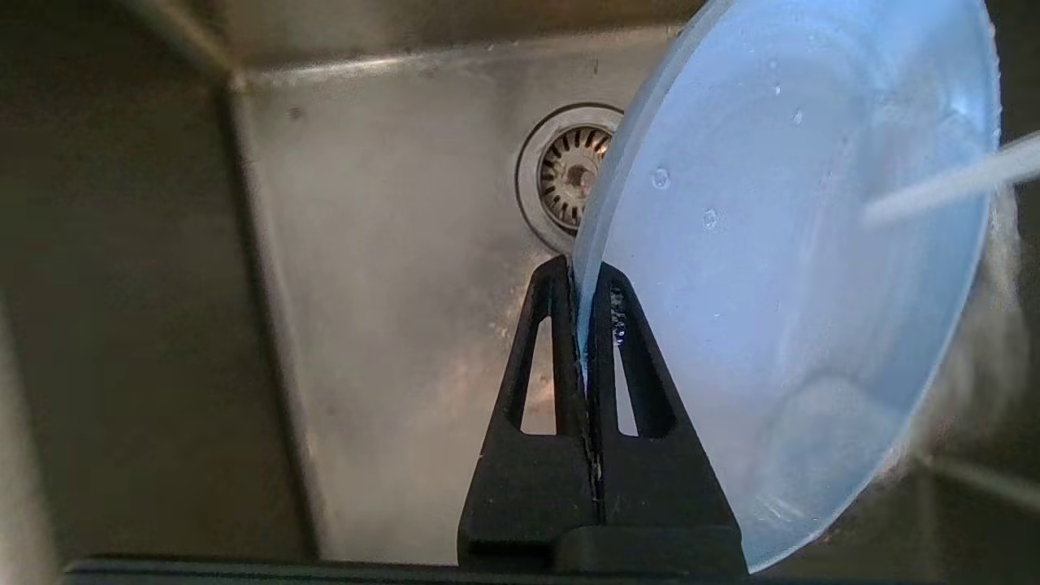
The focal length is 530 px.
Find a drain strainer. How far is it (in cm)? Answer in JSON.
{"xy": [569, 140], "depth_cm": 37.8}
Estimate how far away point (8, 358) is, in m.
0.140
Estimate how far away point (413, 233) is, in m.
0.354
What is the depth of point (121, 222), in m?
0.207
